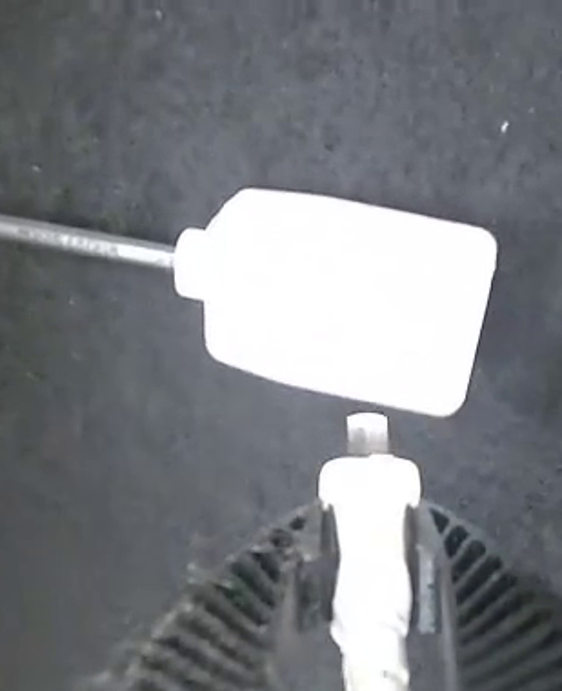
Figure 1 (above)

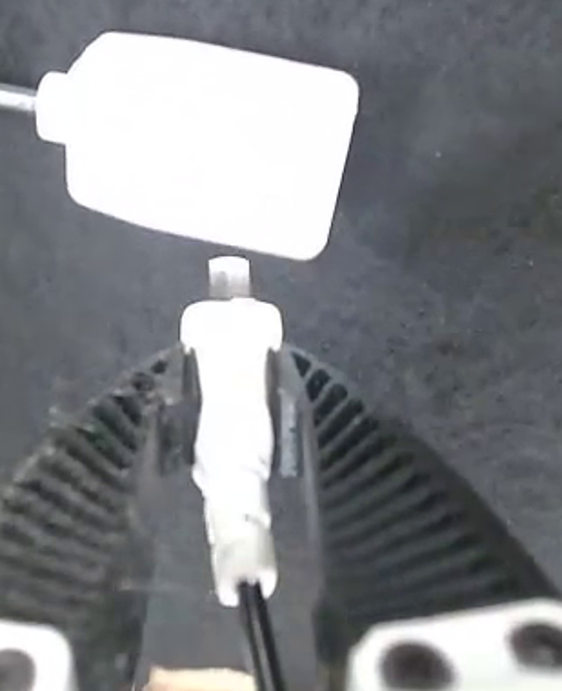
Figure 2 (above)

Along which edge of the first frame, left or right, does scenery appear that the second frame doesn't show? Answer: left
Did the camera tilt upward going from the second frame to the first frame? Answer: yes
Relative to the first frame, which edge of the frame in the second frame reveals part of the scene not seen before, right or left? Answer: right
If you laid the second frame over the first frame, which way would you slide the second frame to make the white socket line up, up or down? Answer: down
